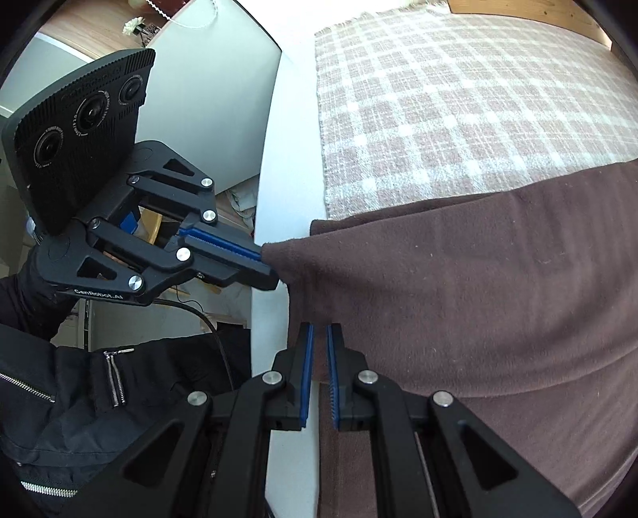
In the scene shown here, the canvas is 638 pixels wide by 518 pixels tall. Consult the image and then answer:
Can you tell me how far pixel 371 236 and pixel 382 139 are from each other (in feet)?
0.33

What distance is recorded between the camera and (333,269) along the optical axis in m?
0.14

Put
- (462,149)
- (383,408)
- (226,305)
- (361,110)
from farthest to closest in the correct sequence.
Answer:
1. (226,305)
2. (361,110)
3. (462,149)
4. (383,408)

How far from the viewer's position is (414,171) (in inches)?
6.60

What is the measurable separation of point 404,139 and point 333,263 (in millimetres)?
126

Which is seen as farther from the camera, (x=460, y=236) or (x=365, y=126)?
(x=365, y=126)

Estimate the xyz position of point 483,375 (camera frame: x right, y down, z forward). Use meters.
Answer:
(0.092, 0.062, 0.104)

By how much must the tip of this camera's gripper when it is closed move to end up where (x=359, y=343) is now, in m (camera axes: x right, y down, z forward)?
(0.023, 0.010, 0.009)

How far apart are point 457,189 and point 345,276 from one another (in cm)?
10.2

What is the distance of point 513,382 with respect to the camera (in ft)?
0.31

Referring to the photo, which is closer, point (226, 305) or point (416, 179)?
point (416, 179)

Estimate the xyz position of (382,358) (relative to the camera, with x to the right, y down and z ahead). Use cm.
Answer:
(3.7, 5.4, 13.3)

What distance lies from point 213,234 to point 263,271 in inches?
1.36

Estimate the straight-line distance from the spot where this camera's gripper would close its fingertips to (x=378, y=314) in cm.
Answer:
3.5

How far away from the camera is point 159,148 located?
0.428ft

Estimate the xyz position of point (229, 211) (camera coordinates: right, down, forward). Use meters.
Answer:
(-0.429, -0.254, 1.097)

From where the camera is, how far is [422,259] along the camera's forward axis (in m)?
0.13

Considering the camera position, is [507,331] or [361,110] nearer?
[507,331]

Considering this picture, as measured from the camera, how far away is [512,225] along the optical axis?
11.3 centimetres

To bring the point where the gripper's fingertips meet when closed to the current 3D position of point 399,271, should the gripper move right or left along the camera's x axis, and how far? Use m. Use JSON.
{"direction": "right", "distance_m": 0.045}

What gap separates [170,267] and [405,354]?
0.13 metres

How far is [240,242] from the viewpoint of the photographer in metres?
0.13

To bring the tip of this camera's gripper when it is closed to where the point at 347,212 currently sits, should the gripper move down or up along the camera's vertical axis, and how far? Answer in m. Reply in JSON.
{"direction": "up", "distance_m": 0.077}

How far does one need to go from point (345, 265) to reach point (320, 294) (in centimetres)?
2.3

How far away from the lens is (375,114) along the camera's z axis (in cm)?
19.4

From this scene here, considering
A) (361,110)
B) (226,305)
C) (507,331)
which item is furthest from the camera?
(226,305)

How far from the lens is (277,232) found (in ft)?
0.68
